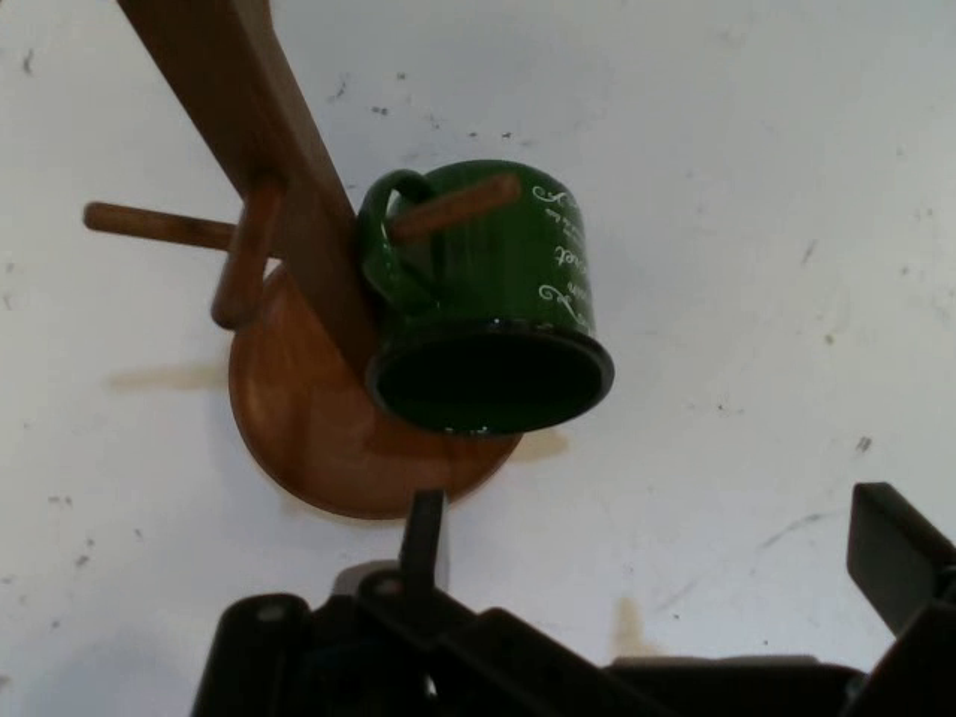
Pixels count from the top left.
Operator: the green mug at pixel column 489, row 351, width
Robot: It measures about 75 mm.
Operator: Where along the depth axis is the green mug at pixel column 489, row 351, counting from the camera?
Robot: 361 mm from the camera.
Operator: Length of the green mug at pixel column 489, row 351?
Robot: About 109 mm.
